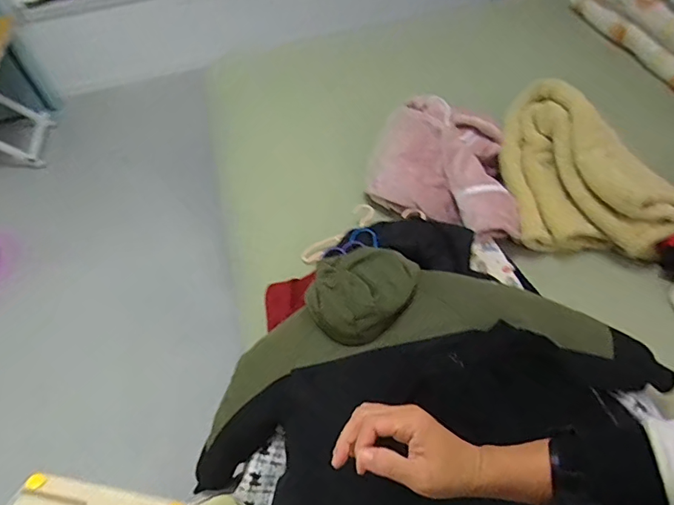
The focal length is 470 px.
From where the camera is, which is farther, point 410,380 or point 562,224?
point 562,224

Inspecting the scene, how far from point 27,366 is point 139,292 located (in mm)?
600

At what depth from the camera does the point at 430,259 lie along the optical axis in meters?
0.89

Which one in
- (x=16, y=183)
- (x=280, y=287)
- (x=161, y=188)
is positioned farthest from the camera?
(x=161, y=188)

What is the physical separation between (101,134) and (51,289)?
30.40 inches

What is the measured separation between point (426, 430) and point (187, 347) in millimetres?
2342

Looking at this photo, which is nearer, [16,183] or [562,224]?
[562,224]

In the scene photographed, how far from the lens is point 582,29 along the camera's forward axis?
5.673 ft

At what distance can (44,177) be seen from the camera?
2.09 m

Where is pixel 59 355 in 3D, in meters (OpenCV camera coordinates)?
(-1.274, 0.475, 2.179)

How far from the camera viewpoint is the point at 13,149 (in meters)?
1.98

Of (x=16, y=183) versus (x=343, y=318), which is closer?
(x=343, y=318)

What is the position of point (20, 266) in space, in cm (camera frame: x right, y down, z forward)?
(-136.9, 5.9, 205.3)

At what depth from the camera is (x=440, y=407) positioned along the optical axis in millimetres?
727

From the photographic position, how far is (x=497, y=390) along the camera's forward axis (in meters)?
0.71

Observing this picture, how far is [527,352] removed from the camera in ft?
2.42

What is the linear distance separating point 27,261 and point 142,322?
1.963 ft

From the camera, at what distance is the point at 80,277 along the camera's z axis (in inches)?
89.39

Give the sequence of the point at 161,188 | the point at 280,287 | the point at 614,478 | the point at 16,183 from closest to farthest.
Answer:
the point at 614,478 → the point at 280,287 → the point at 16,183 → the point at 161,188

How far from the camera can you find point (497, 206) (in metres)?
1.04

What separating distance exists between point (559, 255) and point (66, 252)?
2111 millimetres

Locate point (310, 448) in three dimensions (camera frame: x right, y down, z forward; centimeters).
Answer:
(-4.4, 32.0, 77.2)

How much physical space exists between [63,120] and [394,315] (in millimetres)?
2108
